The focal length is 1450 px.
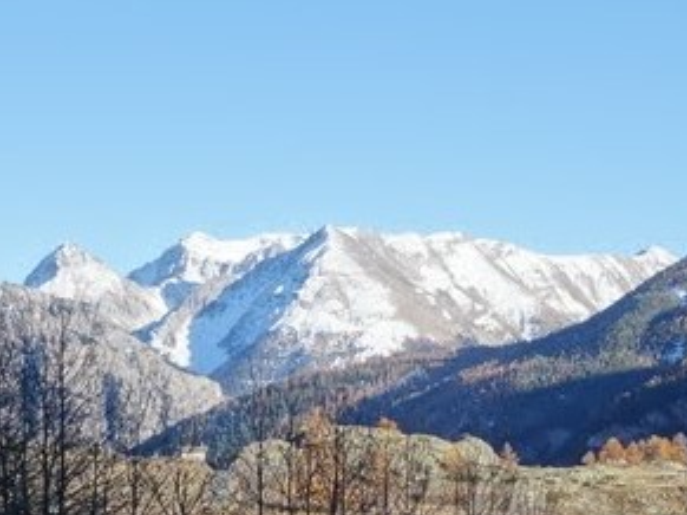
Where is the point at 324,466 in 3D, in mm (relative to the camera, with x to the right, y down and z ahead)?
(-625, 8086, 57223)

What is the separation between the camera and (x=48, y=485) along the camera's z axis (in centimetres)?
4354

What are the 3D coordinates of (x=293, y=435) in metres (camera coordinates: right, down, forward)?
(-1.56, 6.02, 50.14)

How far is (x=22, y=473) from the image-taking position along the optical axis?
137 ft

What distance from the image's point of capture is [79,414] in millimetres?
48262

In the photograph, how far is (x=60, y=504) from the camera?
4317 centimetres

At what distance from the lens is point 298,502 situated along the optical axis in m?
71.2

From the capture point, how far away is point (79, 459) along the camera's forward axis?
49.1m

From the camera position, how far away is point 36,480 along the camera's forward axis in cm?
4888

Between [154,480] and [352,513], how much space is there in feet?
44.0

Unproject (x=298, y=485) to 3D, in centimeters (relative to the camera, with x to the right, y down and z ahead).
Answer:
(-167, 916, 5959)

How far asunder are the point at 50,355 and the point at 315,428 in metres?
11.6

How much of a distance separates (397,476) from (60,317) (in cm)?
1704

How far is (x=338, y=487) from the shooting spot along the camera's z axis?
2002 inches

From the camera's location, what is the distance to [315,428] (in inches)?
2323
